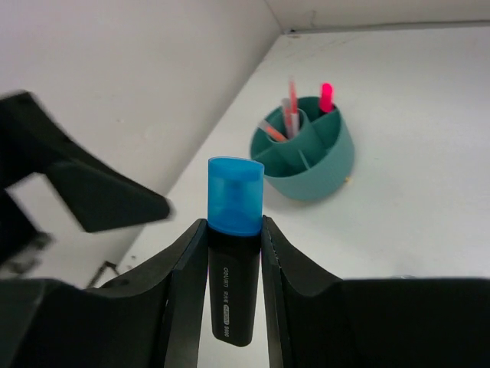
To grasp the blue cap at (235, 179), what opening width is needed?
2.4 centimetres or so.

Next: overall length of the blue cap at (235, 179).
Around 3.5 centimetres, longest side.

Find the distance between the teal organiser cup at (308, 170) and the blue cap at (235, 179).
~29.0 centimetres

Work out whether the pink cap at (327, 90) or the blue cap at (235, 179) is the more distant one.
The farther one is the pink cap.

